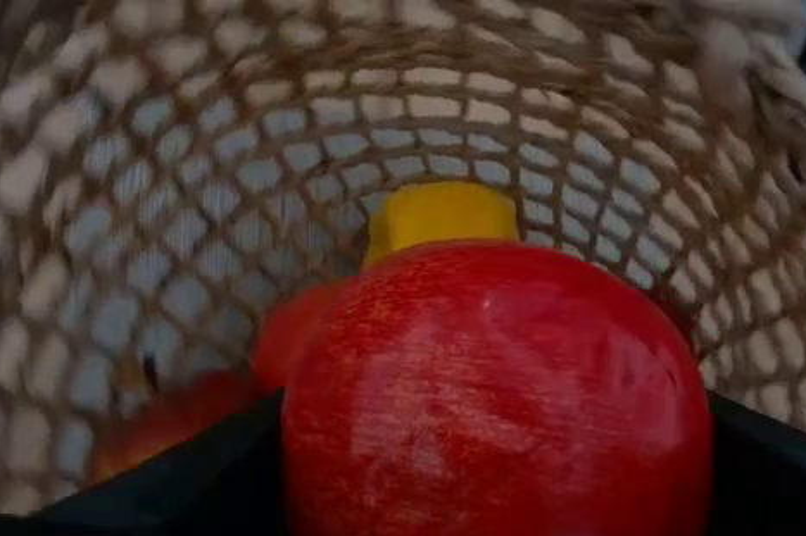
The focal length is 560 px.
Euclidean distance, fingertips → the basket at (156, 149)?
The basket at (156, 149) sits 18.1 cm from the gripper's fingertips.
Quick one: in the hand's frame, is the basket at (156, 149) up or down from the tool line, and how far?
The up/down move of the end effector in its own frame that lines it up with the basket at (156, 149) is 4.3 cm up.
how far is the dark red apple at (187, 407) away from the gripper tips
Straight-line range from the fingertips to the dark red apple at (187, 407): 16.2 cm.
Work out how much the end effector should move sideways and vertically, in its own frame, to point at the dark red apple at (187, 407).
Aligning the claw with the dark red apple at (187, 407) in the gripper frame takes 11.4 cm left and 5.6 cm down.
